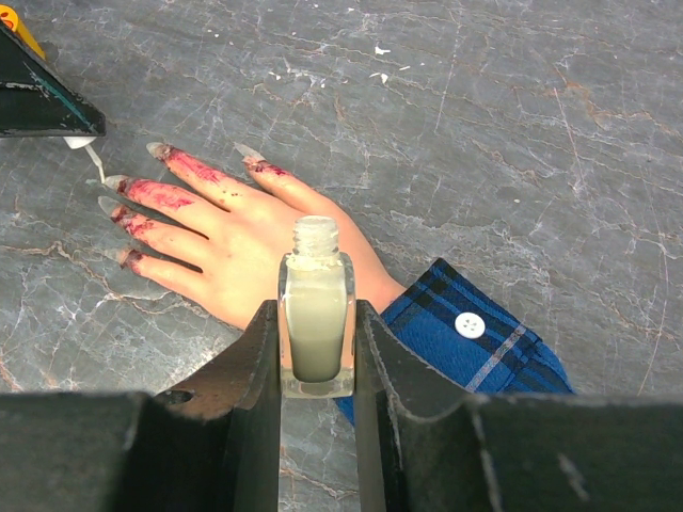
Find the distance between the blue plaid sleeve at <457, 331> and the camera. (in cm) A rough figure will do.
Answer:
20cm.
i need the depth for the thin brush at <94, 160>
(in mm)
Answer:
282mm.
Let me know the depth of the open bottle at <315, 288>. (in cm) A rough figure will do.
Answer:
12cm.
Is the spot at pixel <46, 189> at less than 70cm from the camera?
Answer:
Yes.
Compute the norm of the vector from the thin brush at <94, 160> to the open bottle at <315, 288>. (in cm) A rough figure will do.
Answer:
23cm.
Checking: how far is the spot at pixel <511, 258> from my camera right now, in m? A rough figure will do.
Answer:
0.27m.
